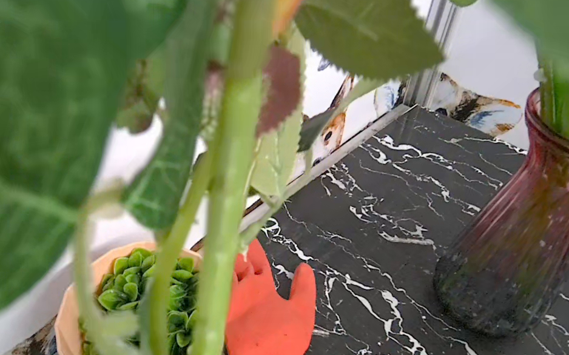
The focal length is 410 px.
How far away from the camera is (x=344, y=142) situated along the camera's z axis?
2.235ft

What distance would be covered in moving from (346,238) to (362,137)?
212mm

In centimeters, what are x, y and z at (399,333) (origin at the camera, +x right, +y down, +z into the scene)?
(11.7, 15.5, 43.8)

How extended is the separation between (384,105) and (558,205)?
415 mm

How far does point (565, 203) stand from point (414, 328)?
175mm

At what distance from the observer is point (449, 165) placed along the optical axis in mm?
646

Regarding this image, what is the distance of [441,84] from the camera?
2.577 ft

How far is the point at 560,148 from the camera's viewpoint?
326mm

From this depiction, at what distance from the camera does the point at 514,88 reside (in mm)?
714

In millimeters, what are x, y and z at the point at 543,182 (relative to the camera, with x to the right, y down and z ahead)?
(192, 7, 355)

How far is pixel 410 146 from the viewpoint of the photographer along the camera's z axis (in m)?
0.678

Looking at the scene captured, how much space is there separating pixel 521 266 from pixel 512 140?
413 millimetres

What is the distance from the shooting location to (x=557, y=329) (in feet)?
1.501

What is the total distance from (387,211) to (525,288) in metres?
0.204

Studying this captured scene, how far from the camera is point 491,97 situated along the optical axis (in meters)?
0.740

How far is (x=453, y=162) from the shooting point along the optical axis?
2.142 feet

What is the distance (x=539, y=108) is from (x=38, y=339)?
1.582ft

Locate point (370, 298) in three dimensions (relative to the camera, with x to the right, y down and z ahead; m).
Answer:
(0.093, 0.129, 0.467)
